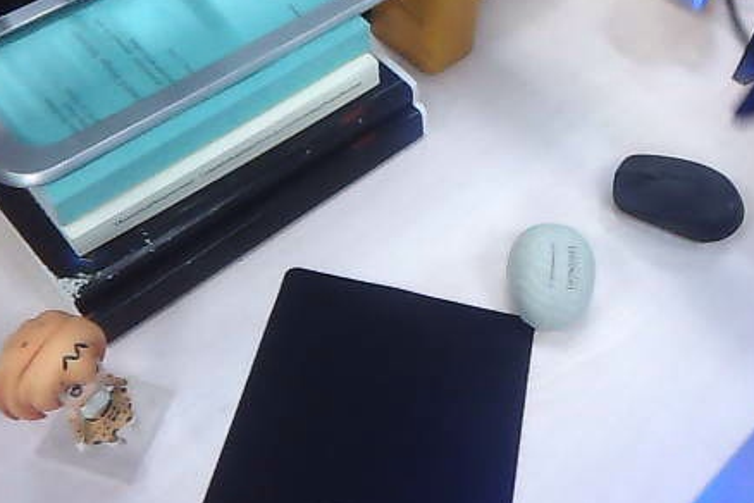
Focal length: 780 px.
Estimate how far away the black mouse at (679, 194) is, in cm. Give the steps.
Physical size ~ 9.6 cm
Edge pixels: (618, 170), (741, 220)
Size in pixels = sqrt((741 - 618)**2 + (220 - 170)**2) = 133 px
Distance = focal length * physical size / size in pixels = 780 * 9.6 / 133 = 56.3 cm
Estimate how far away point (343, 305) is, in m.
0.55
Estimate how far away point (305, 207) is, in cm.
58.1
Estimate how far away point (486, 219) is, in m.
0.60
